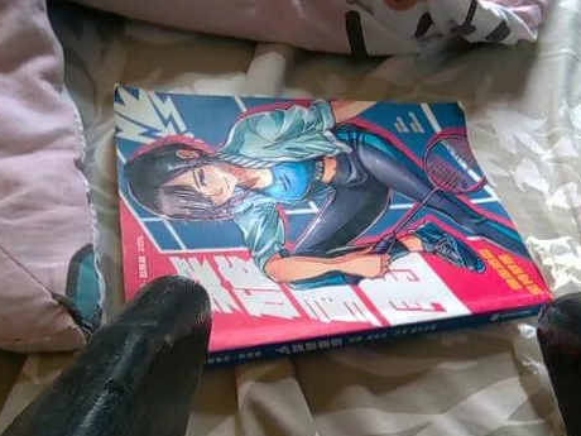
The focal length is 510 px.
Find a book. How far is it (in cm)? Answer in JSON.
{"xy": [340, 223], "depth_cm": 25.4}
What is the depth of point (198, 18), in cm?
29.1
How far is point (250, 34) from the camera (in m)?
0.303
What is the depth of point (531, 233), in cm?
30.6
